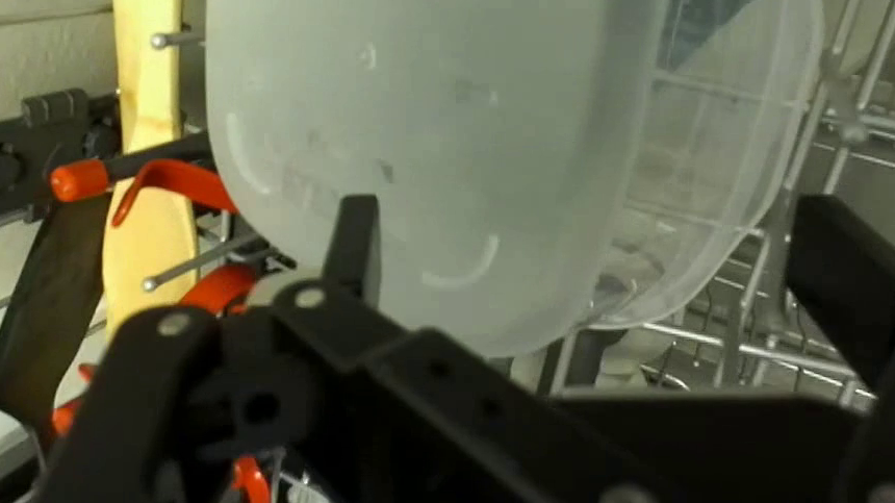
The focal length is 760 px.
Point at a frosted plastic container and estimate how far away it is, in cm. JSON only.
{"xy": [455, 44], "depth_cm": 17.4}
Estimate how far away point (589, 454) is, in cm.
7.6
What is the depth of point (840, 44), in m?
0.217
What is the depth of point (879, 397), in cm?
8.8
